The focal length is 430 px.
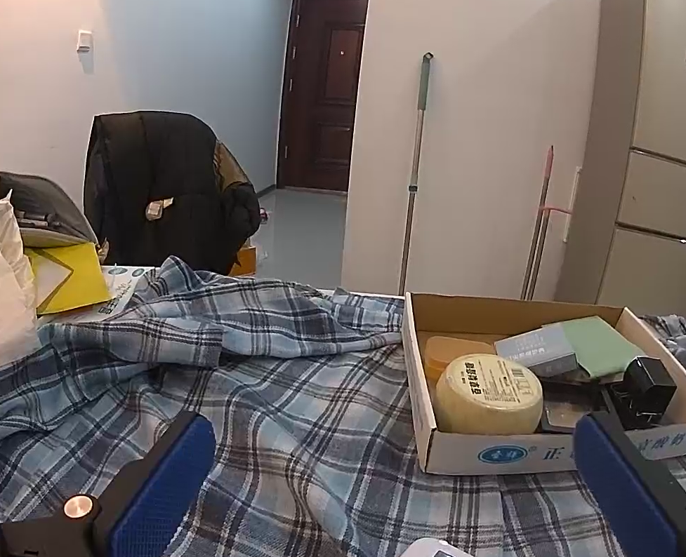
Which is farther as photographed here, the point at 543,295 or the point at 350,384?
the point at 543,295

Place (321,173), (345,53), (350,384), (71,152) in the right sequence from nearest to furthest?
(350,384), (71,152), (345,53), (321,173)

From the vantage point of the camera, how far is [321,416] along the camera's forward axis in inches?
11.77

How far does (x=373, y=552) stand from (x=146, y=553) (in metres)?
0.162

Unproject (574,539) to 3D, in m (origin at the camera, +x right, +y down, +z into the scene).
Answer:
(0.130, 0.153, 0.190)

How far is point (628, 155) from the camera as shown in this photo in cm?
107.6

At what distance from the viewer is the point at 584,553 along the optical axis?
179mm

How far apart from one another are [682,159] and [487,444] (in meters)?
1.336

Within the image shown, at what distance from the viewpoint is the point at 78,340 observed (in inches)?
10.88

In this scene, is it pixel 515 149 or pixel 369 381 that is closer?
pixel 369 381

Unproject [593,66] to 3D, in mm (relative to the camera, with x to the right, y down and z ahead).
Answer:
(981, -873, 1373)

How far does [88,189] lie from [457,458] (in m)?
1.533

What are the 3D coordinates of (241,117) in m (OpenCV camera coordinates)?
(-0.891, -1.372, 3.458)

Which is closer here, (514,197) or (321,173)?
(514,197)

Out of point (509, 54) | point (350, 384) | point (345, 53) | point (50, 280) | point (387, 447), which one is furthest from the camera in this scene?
point (345, 53)

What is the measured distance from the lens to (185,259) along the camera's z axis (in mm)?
1433

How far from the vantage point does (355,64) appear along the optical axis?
392.4cm

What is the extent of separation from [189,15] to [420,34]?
66.05 inches

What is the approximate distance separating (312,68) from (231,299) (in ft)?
13.956

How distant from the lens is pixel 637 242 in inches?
45.14

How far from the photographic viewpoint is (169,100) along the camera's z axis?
2.354m

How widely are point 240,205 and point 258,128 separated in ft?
8.794

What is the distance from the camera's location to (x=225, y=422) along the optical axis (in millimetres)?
271
